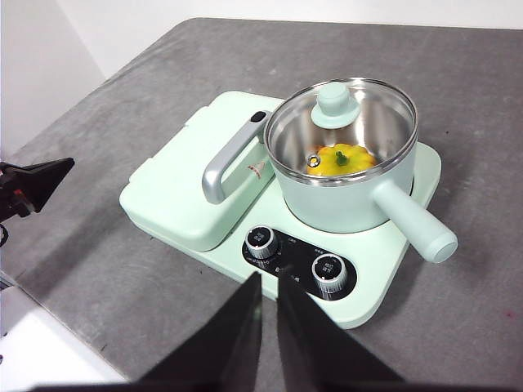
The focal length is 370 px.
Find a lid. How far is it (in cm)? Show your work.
Pixel: (336, 102)
Edge pixels: (267, 146), (417, 116)
Size in the image = sqrt((417 - 267)**2 + (146 - 116)**2) = 153 px
True size ~ 15.5 cm
Depth = focal length * true size / size in the image = 370 * 15.5 / 153 = 37.5 cm
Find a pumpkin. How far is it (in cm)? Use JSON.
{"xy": [342, 160], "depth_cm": 39.8}
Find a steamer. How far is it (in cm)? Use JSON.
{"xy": [344, 205], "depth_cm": 36.7}
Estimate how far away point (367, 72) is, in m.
0.673
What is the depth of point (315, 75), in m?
0.709
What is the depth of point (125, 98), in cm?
83.9
